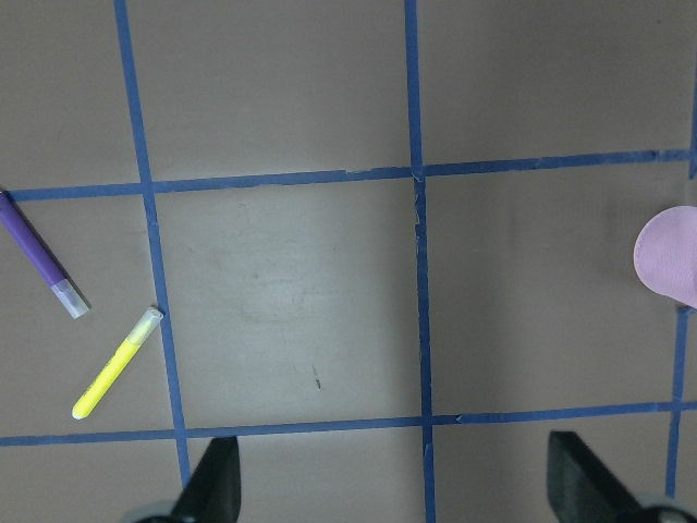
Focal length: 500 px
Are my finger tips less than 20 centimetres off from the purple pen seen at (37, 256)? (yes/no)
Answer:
No
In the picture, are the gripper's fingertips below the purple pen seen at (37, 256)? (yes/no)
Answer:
Yes
